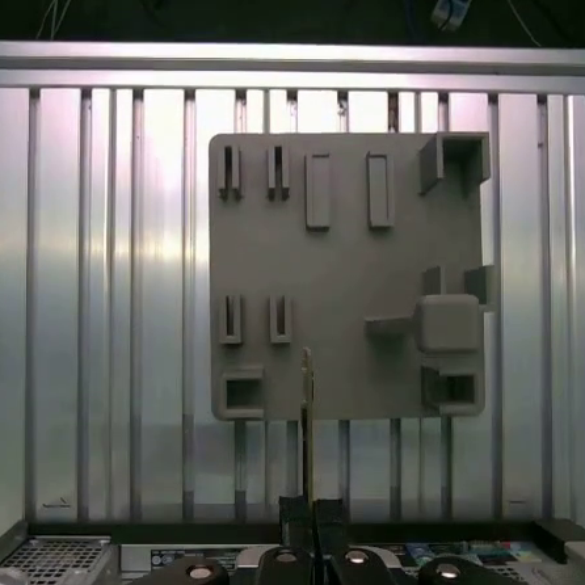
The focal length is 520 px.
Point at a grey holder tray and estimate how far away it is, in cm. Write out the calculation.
Position in the image: (345, 236)
Edges: (350, 133), (352, 417)
Apparent span = sqrt((352 - 350)^2 + (417 - 133)^2) = 284 px
True span: about 21.5 cm
Depth = focal length * true span / apparent span = 520 * 21.5 / 284 = 39.4 cm
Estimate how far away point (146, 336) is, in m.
0.396
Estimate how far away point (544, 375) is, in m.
0.404
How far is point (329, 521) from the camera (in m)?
0.142
